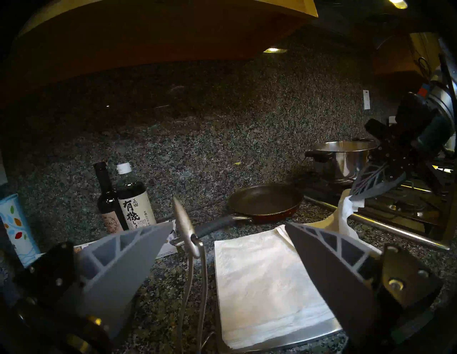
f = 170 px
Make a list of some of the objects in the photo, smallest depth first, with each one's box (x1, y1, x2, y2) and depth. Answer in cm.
metal tongs: [173, 197, 215, 354]; 13.2 cm
metal tray: [215, 305, 342, 354]; 16.4 cm
soy sauce bottle: [116, 162, 156, 229]; 38.3 cm
dark glass bottle: [94, 161, 129, 233]; 39.2 cm
stainless steel pot: [305, 139, 377, 184]; 47.4 cm
black frying pan: [195, 183, 303, 238]; 49.9 cm

